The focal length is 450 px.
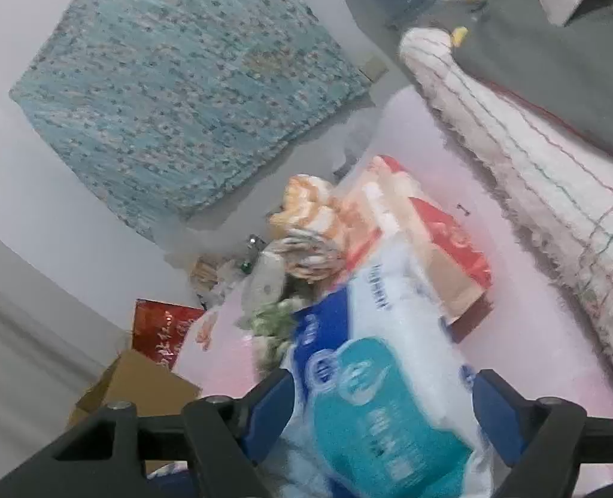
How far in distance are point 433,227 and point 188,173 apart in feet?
5.199

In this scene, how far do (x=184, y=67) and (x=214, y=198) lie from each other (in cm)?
52.6

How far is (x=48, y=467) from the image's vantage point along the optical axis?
2.52 inches

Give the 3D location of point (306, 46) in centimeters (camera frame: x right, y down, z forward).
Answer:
(-2.2, -73.8, 152.3)

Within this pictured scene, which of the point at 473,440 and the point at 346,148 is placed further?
the point at 346,148

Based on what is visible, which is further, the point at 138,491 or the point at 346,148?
the point at 346,148

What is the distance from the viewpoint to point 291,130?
1.638m

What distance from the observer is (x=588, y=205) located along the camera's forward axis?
0.148 m

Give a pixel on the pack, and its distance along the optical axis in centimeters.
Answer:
(376, 388), 17.4 centimeters

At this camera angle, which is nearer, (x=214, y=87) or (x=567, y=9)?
(x=567, y=9)

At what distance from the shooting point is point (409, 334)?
0.575 feet

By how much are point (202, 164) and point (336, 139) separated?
0.518 meters

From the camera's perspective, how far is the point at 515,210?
0.613 ft

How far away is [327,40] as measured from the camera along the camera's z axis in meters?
1.512

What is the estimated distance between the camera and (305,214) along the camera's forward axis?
0.293 m

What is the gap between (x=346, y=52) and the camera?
1519 millimetres

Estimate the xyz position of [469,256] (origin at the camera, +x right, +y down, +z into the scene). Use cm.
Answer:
(8.1, 0.3, 21.4)

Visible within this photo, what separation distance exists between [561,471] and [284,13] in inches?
66.48

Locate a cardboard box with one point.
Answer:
(136,388)
